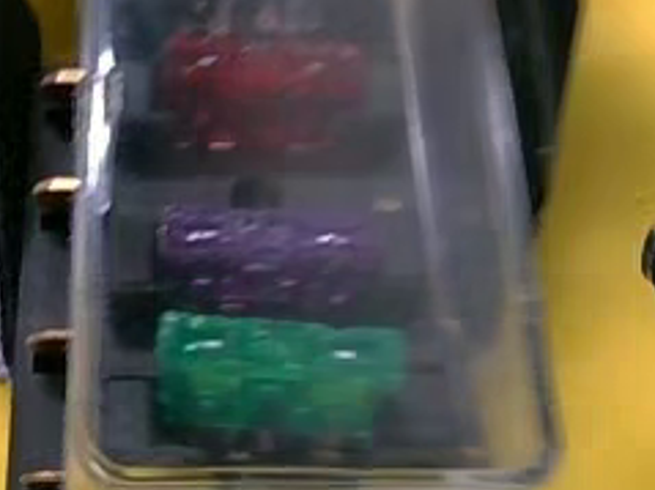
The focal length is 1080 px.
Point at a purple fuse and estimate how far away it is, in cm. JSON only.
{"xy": [231, 261], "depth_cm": 10.1}
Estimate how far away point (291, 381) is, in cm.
9.4
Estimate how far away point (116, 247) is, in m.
0.101
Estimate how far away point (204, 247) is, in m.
0.101
